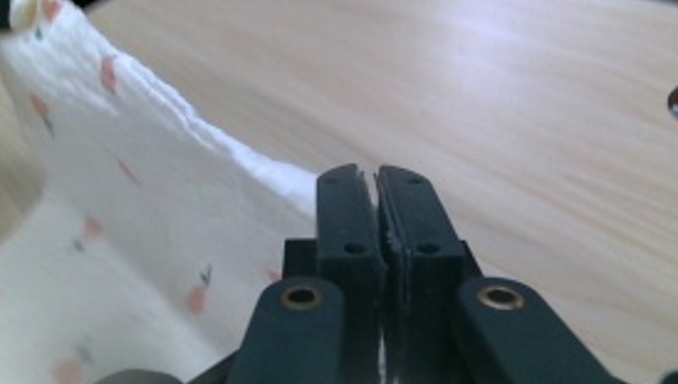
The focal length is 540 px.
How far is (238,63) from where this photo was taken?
43.3cm

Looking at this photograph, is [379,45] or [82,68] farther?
[379,45]

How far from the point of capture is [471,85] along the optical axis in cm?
35.4

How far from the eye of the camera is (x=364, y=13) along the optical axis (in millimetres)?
442

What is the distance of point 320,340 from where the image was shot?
6.2cm

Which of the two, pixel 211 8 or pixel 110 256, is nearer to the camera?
pixel 110 256

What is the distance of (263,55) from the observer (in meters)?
0.43

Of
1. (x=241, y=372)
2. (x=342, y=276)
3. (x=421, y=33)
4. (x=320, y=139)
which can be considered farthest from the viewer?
(x=421, y=33)

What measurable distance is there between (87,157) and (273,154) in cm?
13.0

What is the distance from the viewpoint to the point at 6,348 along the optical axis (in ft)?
0.94

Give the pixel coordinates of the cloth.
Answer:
(132, 189)

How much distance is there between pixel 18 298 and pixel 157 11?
1.087ft

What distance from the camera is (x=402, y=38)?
0.41 meters

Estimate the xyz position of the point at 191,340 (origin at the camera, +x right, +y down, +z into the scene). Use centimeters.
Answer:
(-7.3, 7.4, 26.6)

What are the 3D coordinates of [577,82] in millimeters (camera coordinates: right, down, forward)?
(148, -68, 335)

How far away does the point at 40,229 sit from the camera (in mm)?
350

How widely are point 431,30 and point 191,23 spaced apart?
0.23 m

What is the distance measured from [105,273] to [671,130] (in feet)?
1.08
